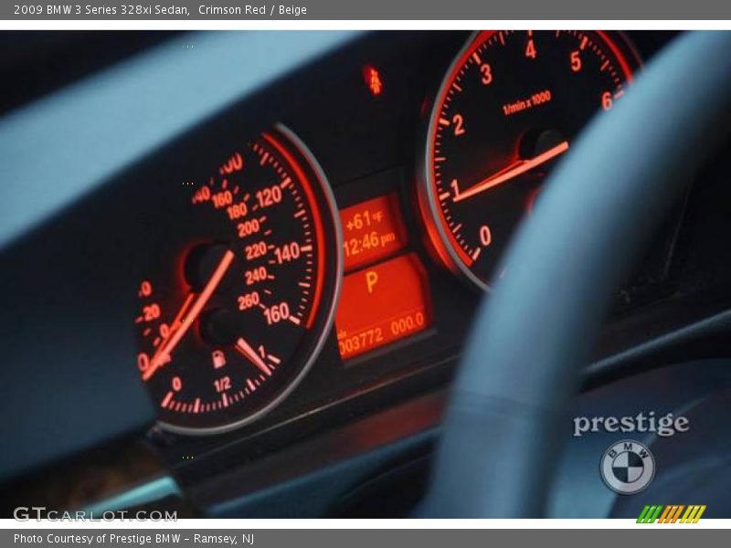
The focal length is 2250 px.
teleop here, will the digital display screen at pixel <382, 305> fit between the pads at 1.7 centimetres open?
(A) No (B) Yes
(A) No
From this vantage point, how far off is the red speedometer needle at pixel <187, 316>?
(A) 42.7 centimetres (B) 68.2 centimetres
(B) 68.2 centimetres
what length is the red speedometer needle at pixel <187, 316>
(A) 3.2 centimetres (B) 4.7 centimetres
(B) 4.7 centimetres
